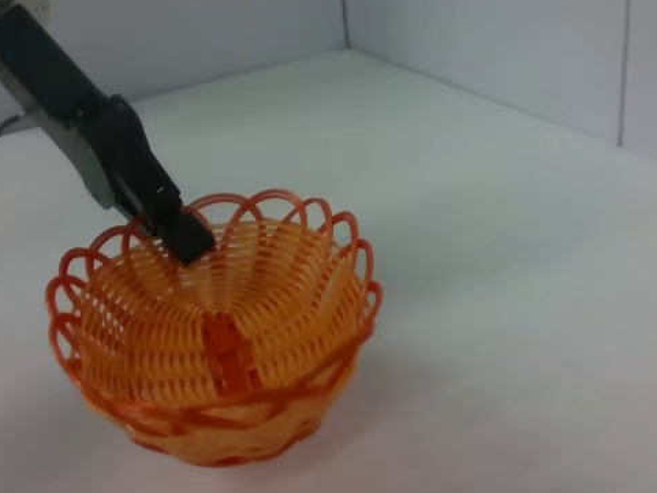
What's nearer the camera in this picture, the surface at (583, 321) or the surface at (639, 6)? surface at (583, 321)
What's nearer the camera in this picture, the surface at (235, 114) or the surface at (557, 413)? surface at (557, 413)
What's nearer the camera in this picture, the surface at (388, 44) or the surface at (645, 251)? surface at (645, 251)
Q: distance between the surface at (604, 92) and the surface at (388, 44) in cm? 27.9
